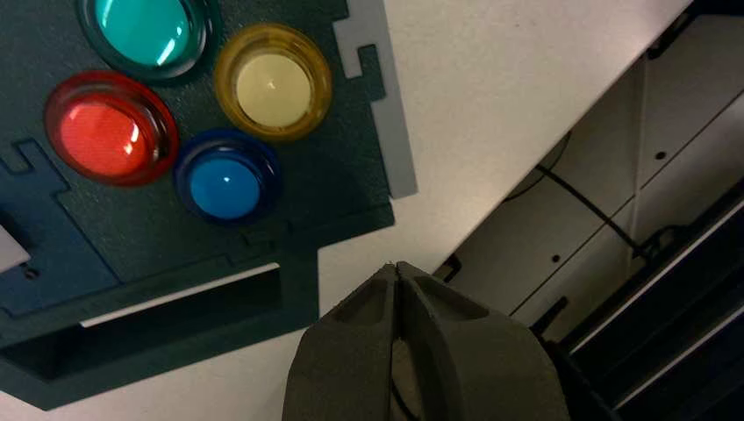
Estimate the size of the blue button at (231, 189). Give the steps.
Real span ≈ 2.1 cm
Opposite edges: (189, 189), (260, 189)
Apparent span = 260 - 189 = 71 px
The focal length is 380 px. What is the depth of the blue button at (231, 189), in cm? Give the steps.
Depth = focal length × real span / apparent span = 380 × 2.1 / 71 = 11.2 cm
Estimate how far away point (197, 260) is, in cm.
13.5
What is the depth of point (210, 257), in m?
0.136
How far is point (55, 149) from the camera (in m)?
0.104
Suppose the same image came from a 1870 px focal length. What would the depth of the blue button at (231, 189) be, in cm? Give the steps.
Depth = focal length × real span / apparent span = 1870 × 2.1 / 71 = 55.3 cm
